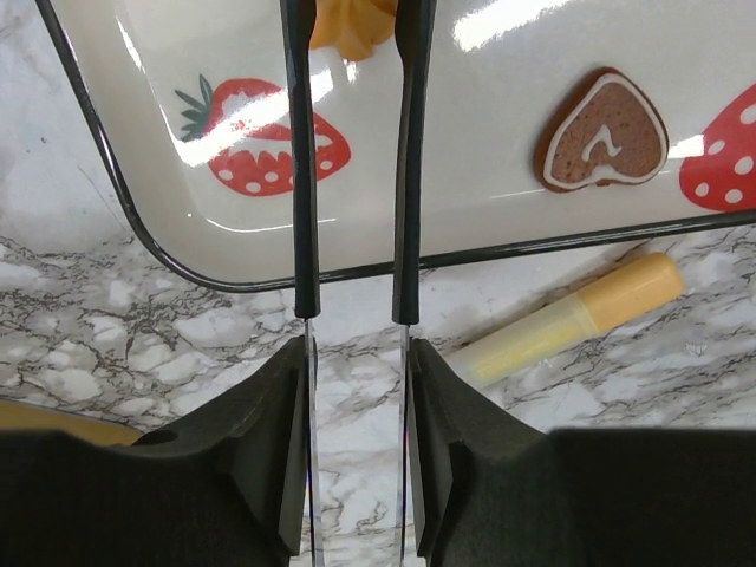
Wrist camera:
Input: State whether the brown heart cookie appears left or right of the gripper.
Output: right
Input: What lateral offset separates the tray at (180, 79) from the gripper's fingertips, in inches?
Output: left by 2.8
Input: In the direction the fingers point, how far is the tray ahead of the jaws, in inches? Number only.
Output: 3.7
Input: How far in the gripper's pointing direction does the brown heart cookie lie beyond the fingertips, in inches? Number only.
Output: 2.9
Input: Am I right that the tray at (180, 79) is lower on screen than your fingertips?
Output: no
